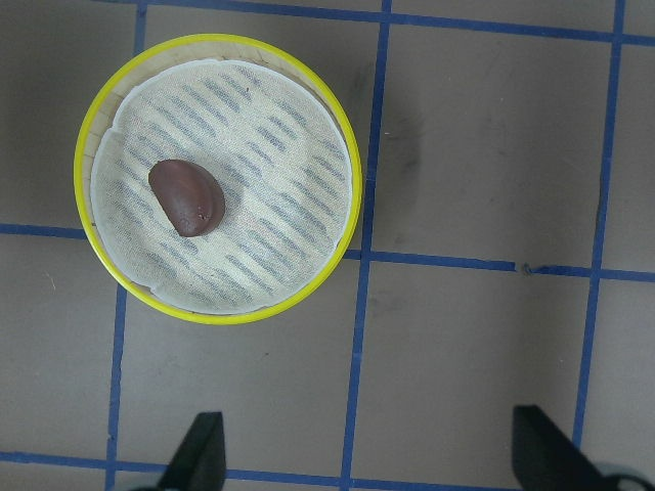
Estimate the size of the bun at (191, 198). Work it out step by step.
Real span ≈ 6.3 cm
Endpoints: (169, 160), (210, 230)
Apparent span = sqrt((210 - 169)^2 + (230 - 160)^2) = 81 px
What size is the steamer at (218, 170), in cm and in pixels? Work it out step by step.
Real span ≈ 22.3 cm
Endpoints: (218, 35), (218, 323)
Apparent span = 323 - 35 = 288 px
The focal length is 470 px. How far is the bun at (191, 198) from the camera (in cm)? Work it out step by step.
Distance from the camera = focal length * real span / apparent span = 470 * 6.3 / 81 = 36.6 cm
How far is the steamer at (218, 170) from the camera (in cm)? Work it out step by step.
Distance from the camera = focal length * real span / apparent span = 470 * 22.3 / 288 = 36.4 cm
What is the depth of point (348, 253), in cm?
48.3
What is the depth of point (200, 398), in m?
0.487
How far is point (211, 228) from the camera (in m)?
0.383
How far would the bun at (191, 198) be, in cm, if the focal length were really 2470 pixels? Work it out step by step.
Distance from the camera = focal length * real span / apparent span = 2470 * 6.3 / 81 = 192.1 cm
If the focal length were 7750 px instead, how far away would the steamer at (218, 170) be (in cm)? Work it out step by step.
Distance from the camera = focal length * real span / apparent span = 7750 * 22.3 / 288 = 600.1 cm
